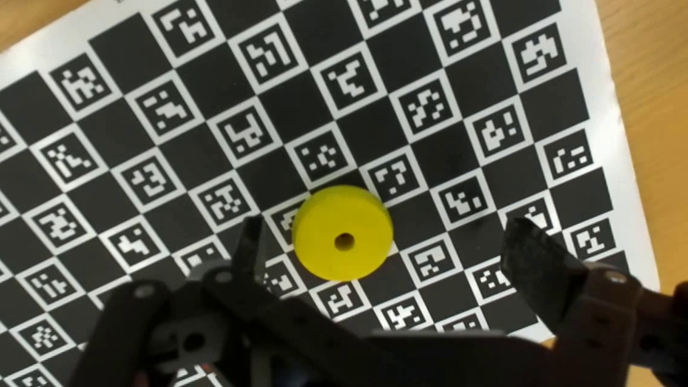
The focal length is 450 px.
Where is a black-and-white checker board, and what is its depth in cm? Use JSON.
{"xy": [268, 75], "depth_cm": 14.8}
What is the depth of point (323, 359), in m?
0.080
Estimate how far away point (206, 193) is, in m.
0.163
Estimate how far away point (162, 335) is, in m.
0.103
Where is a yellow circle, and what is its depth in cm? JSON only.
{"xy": [341, 230], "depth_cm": 15.6}
